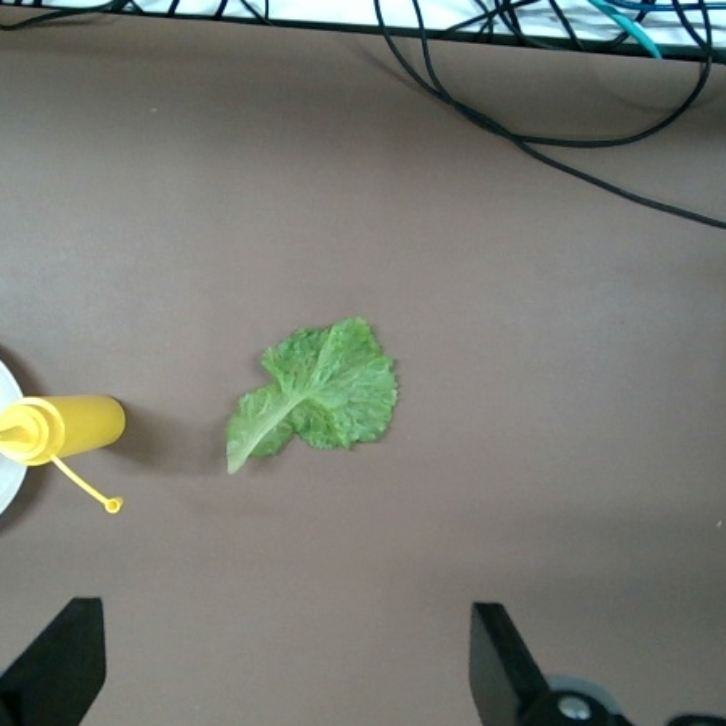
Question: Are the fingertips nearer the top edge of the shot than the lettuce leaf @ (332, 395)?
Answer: No.

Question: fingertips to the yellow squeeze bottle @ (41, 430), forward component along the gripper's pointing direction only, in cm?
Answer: Approximately 26.1 centimetres.

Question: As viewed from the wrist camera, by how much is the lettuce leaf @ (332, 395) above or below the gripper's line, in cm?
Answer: Estimate: 0.9 centimetres up.

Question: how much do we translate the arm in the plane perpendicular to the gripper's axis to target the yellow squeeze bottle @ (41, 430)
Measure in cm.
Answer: Move the gripper 18.4 centimetres left and 0.2 centimetres up.

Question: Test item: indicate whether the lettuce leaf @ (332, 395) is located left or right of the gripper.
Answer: My answer: right.

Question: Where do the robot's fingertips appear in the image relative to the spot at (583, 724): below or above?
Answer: The robot's fingertips appear above the spot at (583, 724) in the image.

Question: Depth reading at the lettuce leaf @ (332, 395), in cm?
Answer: Somewhere near 55.3 centimetres.

